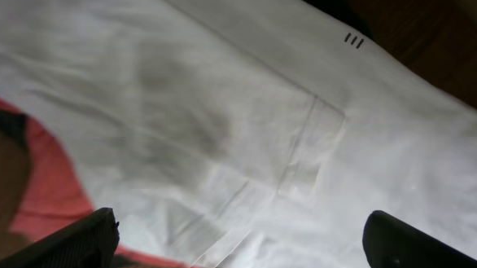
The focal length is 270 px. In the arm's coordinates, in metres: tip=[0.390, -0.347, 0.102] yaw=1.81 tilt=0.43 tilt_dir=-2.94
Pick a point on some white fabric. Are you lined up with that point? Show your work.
White fabric: at (247, 131)
Going straight down, the gripper lands at: (238, 173)
Offset right in the picture ≈ 0.006 m
Offset up in the picture ≈ 0.032 m
Picture right, in the arm's axes = (cos(yaw), sin(yaw)) = (cos(1.81), sin(1.81)) = (-0.237, 0.972)
Picture up, in the arm's axes = (-sin(yaw), cos(yaw)) = (-0.972, -0.237)
Move = offset right × picture right + offset up × picture up = 0.006 × (-0.237, 0.972) + 0.032 × (-0.972, -0.237) = (-0.033, -0.002) m
New position = tip + move = (0.390, -0.347) + (-0.033, -0.002) = (0.357, -0.349) m
Distance to move = √((-0.033)² + (-0.002)²) = 0.033 m
Lined up (within 0.02 m)? 0.033 ≥ 0.02, so no
